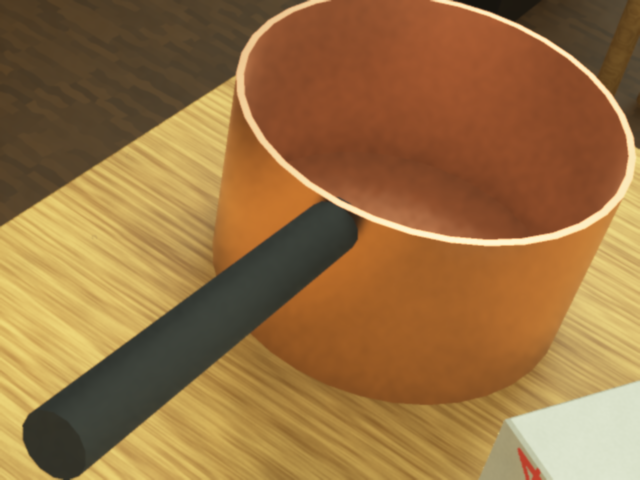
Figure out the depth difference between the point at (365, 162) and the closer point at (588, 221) 150 mm.
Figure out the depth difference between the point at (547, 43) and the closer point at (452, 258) 109 mm.
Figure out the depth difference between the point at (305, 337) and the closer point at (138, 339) 146 mm.
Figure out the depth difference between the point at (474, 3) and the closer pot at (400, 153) 1360 mm.
